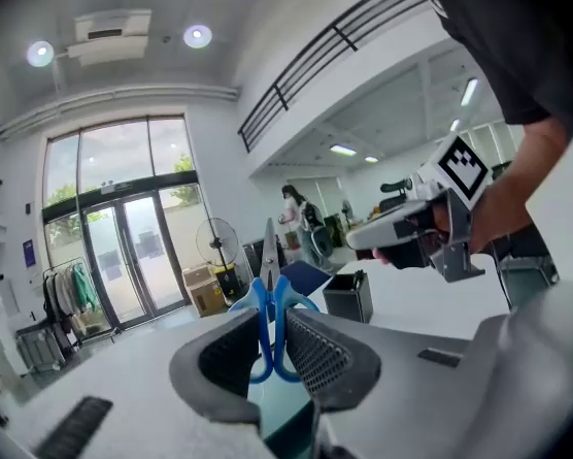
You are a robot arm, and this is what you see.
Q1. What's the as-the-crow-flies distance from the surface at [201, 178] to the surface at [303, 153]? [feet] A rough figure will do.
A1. They're about 9 feet apart.

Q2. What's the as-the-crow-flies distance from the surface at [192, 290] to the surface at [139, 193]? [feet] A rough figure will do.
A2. They're about 8 feet apart.

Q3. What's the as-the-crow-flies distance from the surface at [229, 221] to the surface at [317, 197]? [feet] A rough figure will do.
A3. They're about 12 feet apart.

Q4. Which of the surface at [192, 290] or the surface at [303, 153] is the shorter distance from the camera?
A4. The nearer one is the surface at [192, 290].

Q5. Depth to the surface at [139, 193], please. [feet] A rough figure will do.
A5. I'd say 8 feet.

